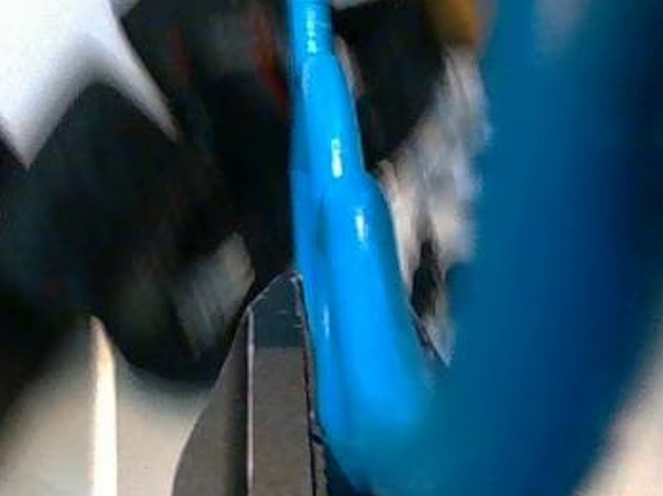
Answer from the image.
Q: Hey, which is nearer the camera, the spot at column 631, row 46 or the blurred blue hook seen at column 332, row 190?
A: spot at column 631, row 46
Q: Please estimate how far the blurred blue hook seen at column 332, row 190 lies from the spot at column 263, row 334. I need it in cm.
A: 1.8
Q: What distance is the spot at column 405, row 445 from the camera at in cm?
A: 6.5
Q: Camera-to-spot at column 581, row 50 range in cm?
A: 5.2
